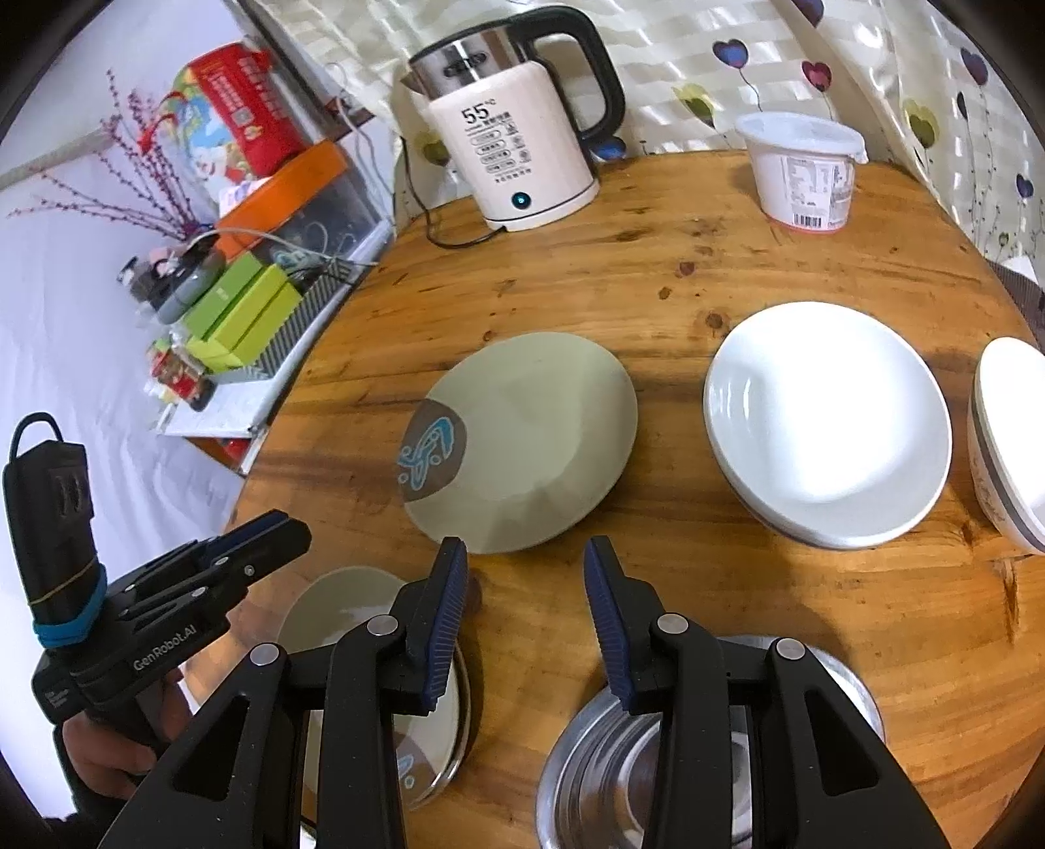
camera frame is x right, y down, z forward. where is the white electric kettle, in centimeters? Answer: (-2.2, -31.5, 28.3)
